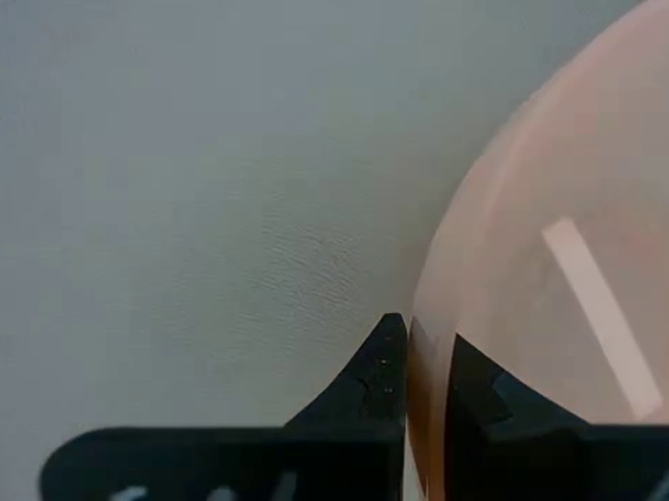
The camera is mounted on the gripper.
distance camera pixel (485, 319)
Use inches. 5.3
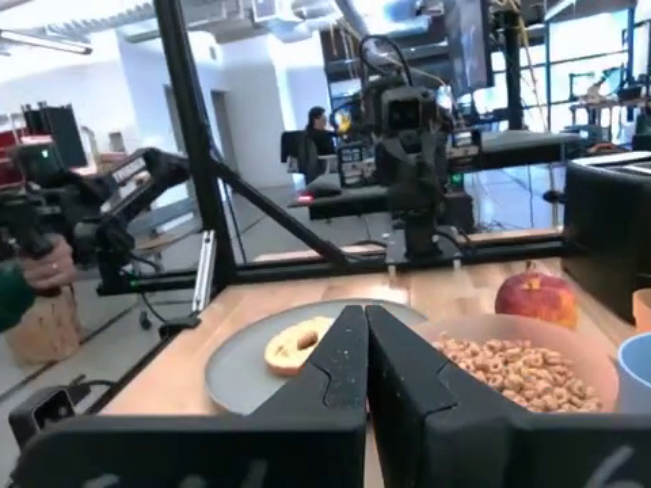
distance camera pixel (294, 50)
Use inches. 188.6
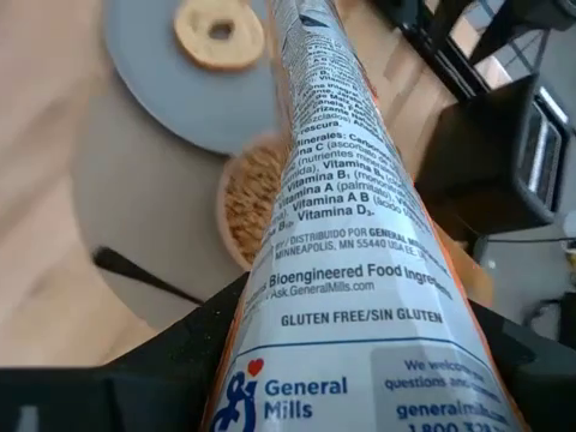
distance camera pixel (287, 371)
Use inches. 2.2
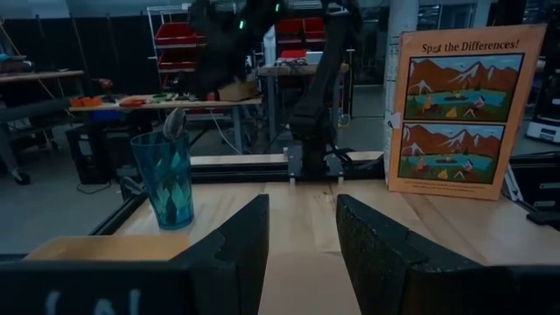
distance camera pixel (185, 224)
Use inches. 19.5
